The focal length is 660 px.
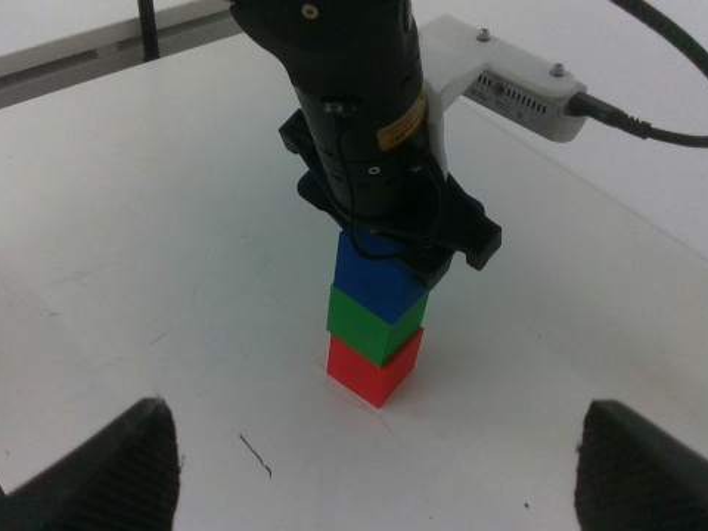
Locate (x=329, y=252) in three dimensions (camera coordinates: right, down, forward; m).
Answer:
(-0.022, -0.011, 0.603)

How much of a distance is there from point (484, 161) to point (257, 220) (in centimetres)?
27.0

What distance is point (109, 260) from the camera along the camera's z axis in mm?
562

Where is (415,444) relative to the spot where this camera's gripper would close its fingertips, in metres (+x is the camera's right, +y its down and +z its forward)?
(0.040, 0.096, 0.360)

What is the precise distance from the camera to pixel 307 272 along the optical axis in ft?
1.91

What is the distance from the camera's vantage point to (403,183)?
0.30 meters

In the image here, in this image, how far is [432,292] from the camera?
23.29 inches

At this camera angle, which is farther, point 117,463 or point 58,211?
point 58,211

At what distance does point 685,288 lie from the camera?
2.078 ft

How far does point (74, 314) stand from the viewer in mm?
519

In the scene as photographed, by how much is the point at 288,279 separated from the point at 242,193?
0.12 meters

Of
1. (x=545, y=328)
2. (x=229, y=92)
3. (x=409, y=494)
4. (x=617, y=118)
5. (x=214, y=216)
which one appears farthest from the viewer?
(x=229, y=92)

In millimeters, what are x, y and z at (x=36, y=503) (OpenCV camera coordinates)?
(-37, 28, 77)

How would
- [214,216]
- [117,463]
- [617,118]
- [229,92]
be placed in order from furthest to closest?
[229,92], [214,216], [617,118], [117,463]

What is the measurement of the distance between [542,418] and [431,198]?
26.2cm

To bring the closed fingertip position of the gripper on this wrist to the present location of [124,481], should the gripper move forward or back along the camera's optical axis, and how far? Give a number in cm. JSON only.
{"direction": "back", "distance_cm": 2.9}

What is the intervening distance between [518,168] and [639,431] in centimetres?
65.7

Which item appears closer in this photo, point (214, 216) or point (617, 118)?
point (617, 118)

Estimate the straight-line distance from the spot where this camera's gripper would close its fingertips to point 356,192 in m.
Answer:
0.20

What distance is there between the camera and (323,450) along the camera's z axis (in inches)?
18.38

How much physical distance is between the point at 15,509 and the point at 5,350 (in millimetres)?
469

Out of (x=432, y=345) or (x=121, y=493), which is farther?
(x=432, y=345)

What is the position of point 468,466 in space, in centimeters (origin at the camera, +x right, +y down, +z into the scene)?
(8.0, 14.2, 47.2)

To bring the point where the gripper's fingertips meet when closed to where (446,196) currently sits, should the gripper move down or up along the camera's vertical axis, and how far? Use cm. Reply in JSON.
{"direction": "up", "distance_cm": 6.5}

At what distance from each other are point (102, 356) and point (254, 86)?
0.40 m

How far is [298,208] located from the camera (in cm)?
63.9

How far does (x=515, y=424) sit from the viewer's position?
19.78 inches
